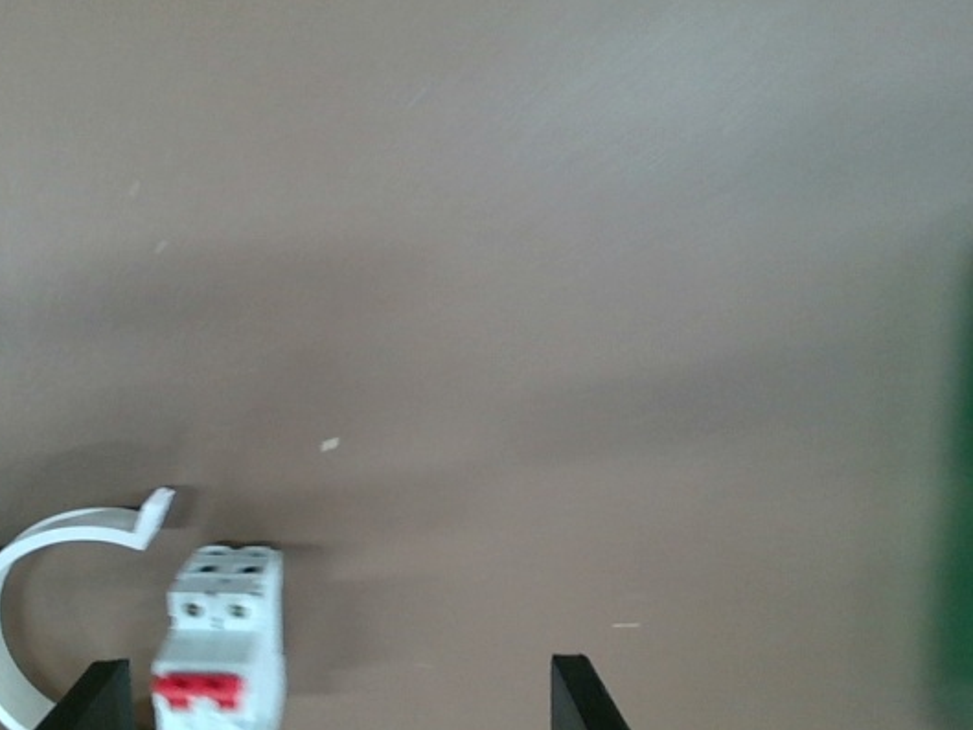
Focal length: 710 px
(1) Need depth of the breaker from the camera. Answer in cm. No need to be exact. Digits only.
Solution: 26
(2) What's the left-right and up-down distance between where the gripper is pointing and the breaker, in cm? No need to be exact.
Solution: left: 5; down: 4
